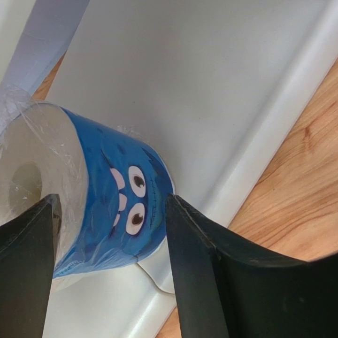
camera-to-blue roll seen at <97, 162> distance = 16.6 centimeters.
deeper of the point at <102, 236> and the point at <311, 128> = The point at <311, 128>.
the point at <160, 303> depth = 23.6 centimeters.
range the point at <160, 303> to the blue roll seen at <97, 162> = 13.2 centimeters.
